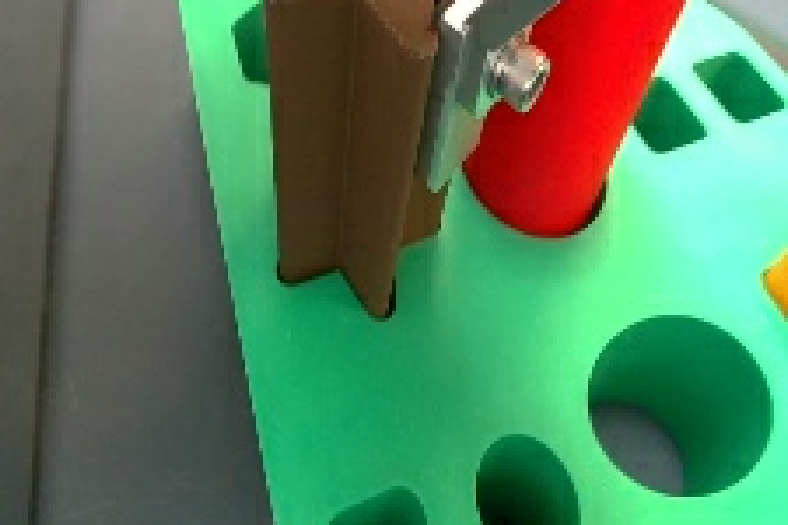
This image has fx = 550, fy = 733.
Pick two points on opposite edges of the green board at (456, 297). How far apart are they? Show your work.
Physical size ≈ 16.6 cm
Edge pixels: (232, 297), (765, 297)
Size in pixels = 765 − 232 = 533 px
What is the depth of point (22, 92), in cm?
25.4
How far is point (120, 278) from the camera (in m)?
0.231
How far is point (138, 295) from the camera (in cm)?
22.7
